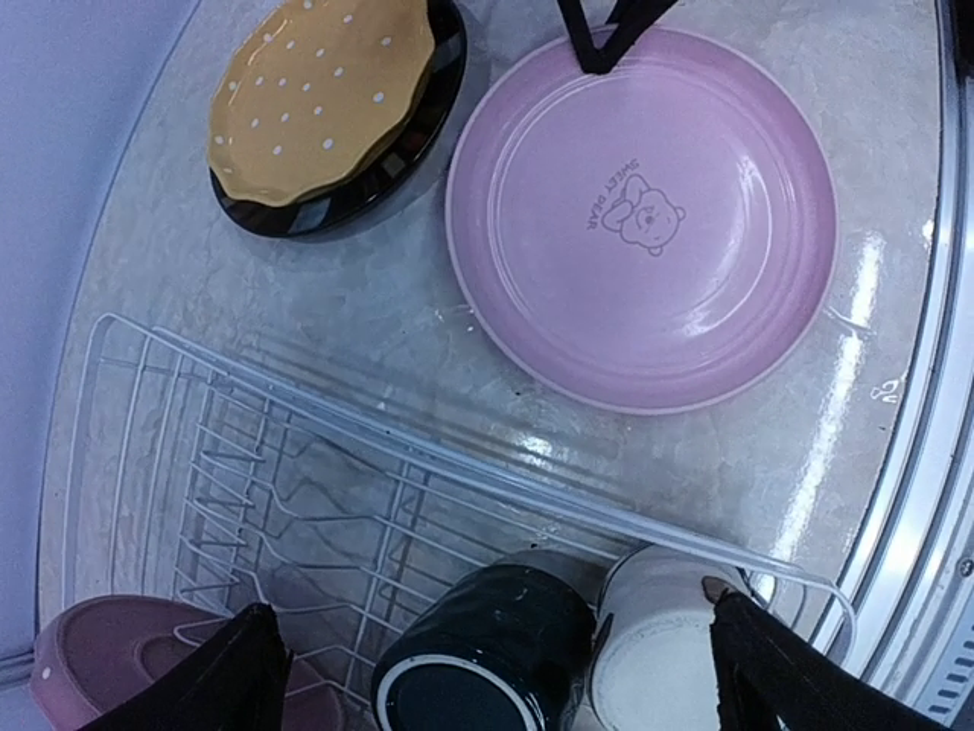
Suppose two copies of the pink plate at (641,212) slid sideways at the same speed in opposite directions. Which way, left or right, is the one that exits the photo last going? Answer: left
Laying a cloth over one half of the frame, left or right, which half leaves the part of the black plate at (337,206) covered? Answer: left
Which side edge of the image, right or left, would the pink plate at (641,212) reach if pushed sideways along the longest route out? Answer: left
